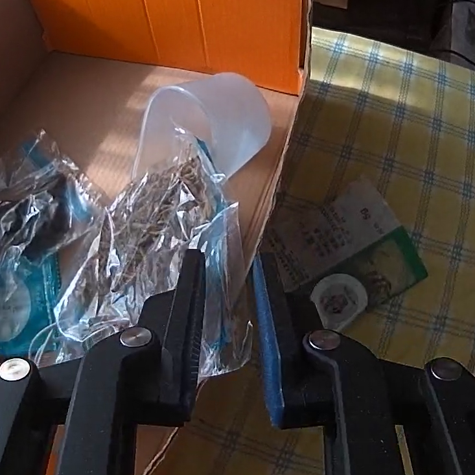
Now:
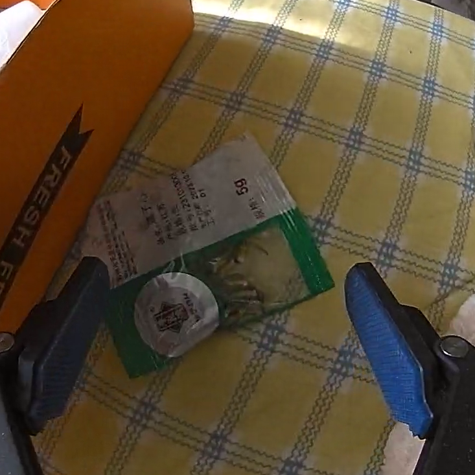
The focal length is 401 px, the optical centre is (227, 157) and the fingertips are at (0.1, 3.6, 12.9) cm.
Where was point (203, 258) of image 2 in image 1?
[352, 263]
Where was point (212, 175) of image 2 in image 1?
[346, 206]
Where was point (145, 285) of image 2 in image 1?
[316, 285]
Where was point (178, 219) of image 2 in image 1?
[331, 238]
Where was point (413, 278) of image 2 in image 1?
[474, 267]
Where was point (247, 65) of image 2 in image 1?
[349, 123]
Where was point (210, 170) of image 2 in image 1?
[343, 203]
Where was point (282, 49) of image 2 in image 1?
[371, 110]
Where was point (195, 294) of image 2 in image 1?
[351, 287]
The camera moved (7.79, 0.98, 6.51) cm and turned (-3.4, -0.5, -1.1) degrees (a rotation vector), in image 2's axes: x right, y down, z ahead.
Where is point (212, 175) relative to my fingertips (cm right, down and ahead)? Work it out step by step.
Match in image 1: (346, 206)
Lens distortion: small
With the camera's turn undone = (346, 206) rotated by (3.4, 0.5, 1.1) degrees = (348, 184)
Parallax in x = 348 − 212 = 136 px
Pixels from centre = 348 − 227 = 121 px
Depth = (focal length × move right − pixels from centre × move ahead) / parallax = (401 × 7.79 − 121 × 6.51) / 136 = (3123.79 − 787.71) / 136 = 2336.08 / 136 = 17.2 cm
Right of the camera = (x − centre x) × depth / focal length = (212 − 227) × 17.2 / 401 = -0.6 cm
Down from the camera = (y − centre y) × depth / focal length = (175 − 157) × 17.2 / 401 = 0.8 cm
Offset = (right, down, depth) − fingertips = (-0.6, 0.8, 17.2) − (0.1, 3.6, 12.9) = (-0.7, -2.8, 4.3) cm
Would the fingertips close on that exact spot? no
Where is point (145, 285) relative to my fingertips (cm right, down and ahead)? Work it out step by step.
Match in image 1: (316, 285)
Lens distortion: small
With the camera's turn undone = (316, 285) rotated by (3.4, 0.5, 1.1) degrees = (316, 261)
Parallax in x = 316 − 145 = 171 px
Pixels from centre = 316 − 227 = 89 px
Depth = (focal length × move right − pixels from centre × move ahead) / parallax = (401 × 7.79 − 89 × 6.51) / 171 = (3123.79 − 579.39) / 171 = 2544.4 / 171 = 14.9 cm
Right of the camera ≈ -3.2 cm
Down from the camera ≈ 5.0 cm
Offset = (right, down, depth) − fingertips = (-3.2, 5.0, 14.9) − (0.1, 3.6, 12.9) = (-3.3, 1.4, 2.0) cm
Would the fingertips close on that exact spot? no
